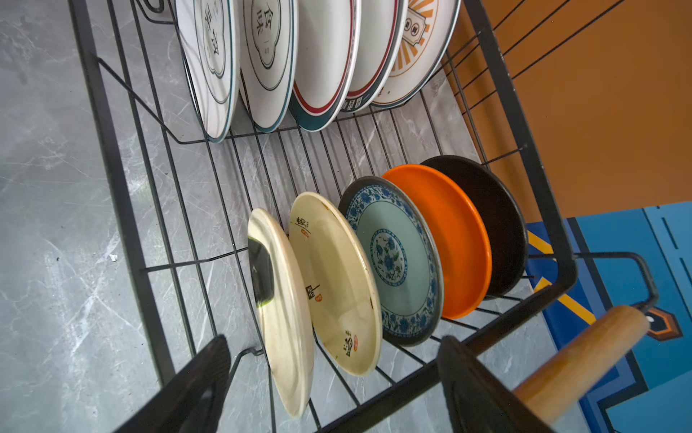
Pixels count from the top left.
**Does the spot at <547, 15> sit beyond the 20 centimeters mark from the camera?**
Yes.

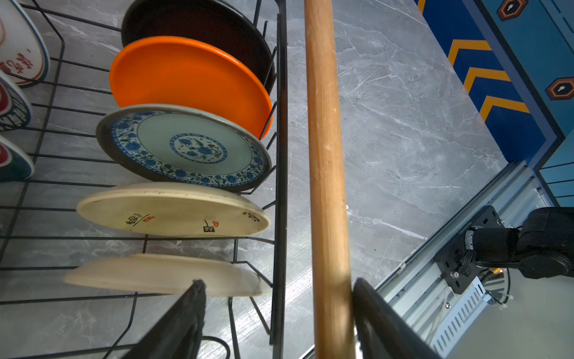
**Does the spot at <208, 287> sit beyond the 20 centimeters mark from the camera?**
No.

